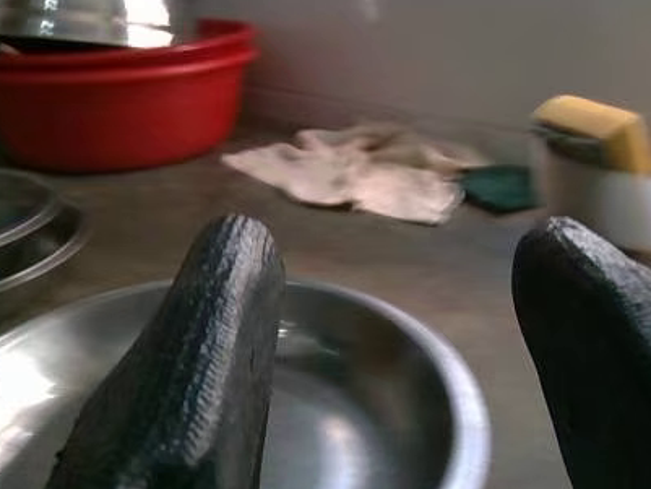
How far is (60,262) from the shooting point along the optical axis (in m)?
0.342

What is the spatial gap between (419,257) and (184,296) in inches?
13.45

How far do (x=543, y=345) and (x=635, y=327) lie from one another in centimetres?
2.4

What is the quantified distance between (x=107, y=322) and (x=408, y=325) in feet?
0.424

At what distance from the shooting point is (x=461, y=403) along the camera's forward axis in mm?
223

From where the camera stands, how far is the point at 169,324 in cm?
7.1

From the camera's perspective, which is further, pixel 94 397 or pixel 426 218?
pixel 426 218

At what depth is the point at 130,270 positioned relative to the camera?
39.2 cm

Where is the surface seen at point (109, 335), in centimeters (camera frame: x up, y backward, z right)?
(-3.8, -29.0, -9.2)

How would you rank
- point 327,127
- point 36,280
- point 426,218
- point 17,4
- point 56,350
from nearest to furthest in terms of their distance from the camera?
point 56,350 → point 36,280 → point 426,218 → point 17,4 → point 327,127

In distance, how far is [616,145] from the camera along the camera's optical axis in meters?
0.366

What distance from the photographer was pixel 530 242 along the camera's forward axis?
95mm

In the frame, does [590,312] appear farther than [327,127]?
No

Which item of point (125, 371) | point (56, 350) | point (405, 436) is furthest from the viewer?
point (56, 350)

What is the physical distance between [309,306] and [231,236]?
0.675 ft

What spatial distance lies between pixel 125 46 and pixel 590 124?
37.4 centimetres

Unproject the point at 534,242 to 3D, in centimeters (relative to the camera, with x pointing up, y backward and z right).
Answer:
(0.0, -9.3, 3.0)

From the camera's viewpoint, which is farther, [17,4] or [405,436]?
[17,4]

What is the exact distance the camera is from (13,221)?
37.3 cm

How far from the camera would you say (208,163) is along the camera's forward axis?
1.961 ft

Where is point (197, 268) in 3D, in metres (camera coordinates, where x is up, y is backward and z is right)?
(-0.003, -0.082, -0.016)

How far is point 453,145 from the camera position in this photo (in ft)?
1.877

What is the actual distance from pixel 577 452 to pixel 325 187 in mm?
444
